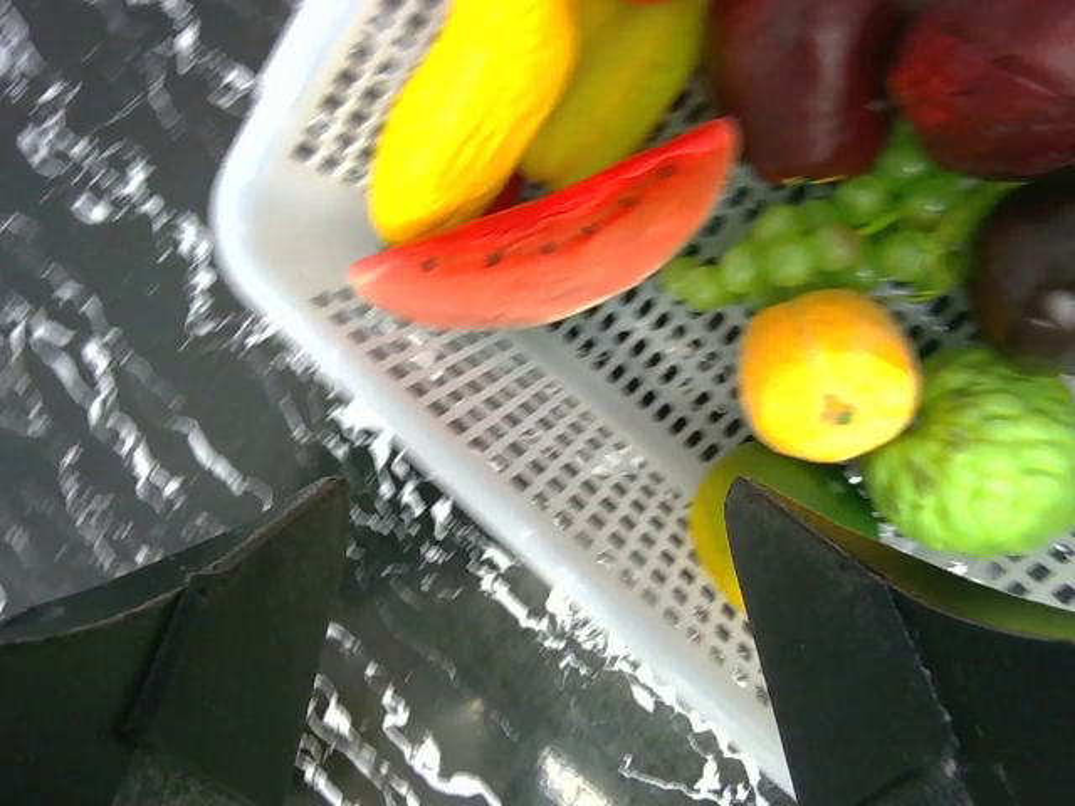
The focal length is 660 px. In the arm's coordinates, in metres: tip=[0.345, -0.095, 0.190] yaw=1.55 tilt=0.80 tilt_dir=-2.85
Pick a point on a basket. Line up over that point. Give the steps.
Basket: at (576, 432)
Spot straight below the gripper: (647, 409)
Offset right in the image ≈ -0.026 m
Offset up in the image ≈ -0.007 m
Image right, in the arm's axes = (cos(yaw), sin(yaw)) = (cos(1.55), sin(1.55)) = (0.021, 1.000)
Image up, in the arm's axes = (-sin(yaw), cos(yaw)) = (-1.000, 0.021)
Move = offset right × image right + offset up × image up = -0.026 × (0.021, 1.000) + (-0.007) × (-1.000, 0.021) = (0.006, -0.026) m
Target = tip + move = (0.345, -0.095) + (0.006, -0.026) = (0.351, -0.121) m
Distance to move = √(0.006² + (-0.026)²) = 0.027 m
Lined up before the move (within 0.02 m)? 0.027 ≥ 0.02, so no
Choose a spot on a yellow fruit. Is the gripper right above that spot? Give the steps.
Yellow fruit: at (830, 382)
Spot straight below the gripper: (647, 409)
Offset right in the image ≈ 0.072 m
Offset up in the image ≈ 0.019 m
Image right, in the arm's axes = (cos(yaw), sin(yaw)) = (cos(1.55), sin(1.55)) = (0.021, 1.000)
Image up, in the arm's axes = (-sin(yaw), cos(yaw)) = (-1.000, 0.021)
Move = offset right × image right + offset up × image up = 0.072 × (0.021, 1.000) + 0.019 × (-1.000, 0.021) = (-0.017, 0.072) m
Target = tip + move = (0.345, -0.095) + (-0.017, 0.072) = (0.328, -0.023) m
Distance to move = √((-0.017)² + 0.072²) = 0.074 m
Lined up (within 0.02 m)? 0.074 ≥ 0.02, so no
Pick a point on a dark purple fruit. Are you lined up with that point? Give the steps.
Dark purple fruit: at (1020, 284)
Spot straight below the gripper: (647, 409)
Offset right in the image ≈ 0.121 m
Offset up in the image ≈ 0.051 m
Image right, in the arm's axes = (cos(yaw), sin(yaw)) = (cos(1.55), sin(1.55)) = (0.021, 1.000)
Image up, in the arm's axes = (-sin(yaw), cos(yaw)) = (-1.000, 0.021)
Move = offset right × image right + offset up × image up = 0.121 × (0.021, 1.000) + 0.051 × (-1.000, 0.021) = (-0.048, 0.122) m
Target = tip + move = (0.345, -0.095) + (-0.048, 0.122) = (0.297, 0.027) m
Distance to move = √((-0.048)² + 0.122²) = 0.131 m
Lined up (within 0.02 m)? 0.131 ≥ 0.02, so no
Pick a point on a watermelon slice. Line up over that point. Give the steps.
Watermelon slice: at (531, 264)
Spot straight below the gripper: (647, 409)
Offset right in the image ≈ -0.039 m
Offset up in the image ≈ 0.063 m
Image right, in the arm's axes = (cos(yaw), sin(yaw)) = (cos(1.55), sin(1.55)) = (0.021, 1.000)
Image up, in the arm's axes = (-sin(yaw), cos(yaw)) = (-1.000, 0.021)
Move = offset right × image right + offset up × image up = -0.039 × (0.021, 1.000) + 0.063 × (-1.000, 0.021) = (-0.064, -0.038) m
Target = tip + move = (0.345, -0.095) + (-0.064, -0.038) = (0.281, -0.133) m
Distance to move = √((-0.064)² + (-0.038)²) = 0.074 m
Lined up before the move (within 0.02 m)? 0.074 ≥ 0.02, so no
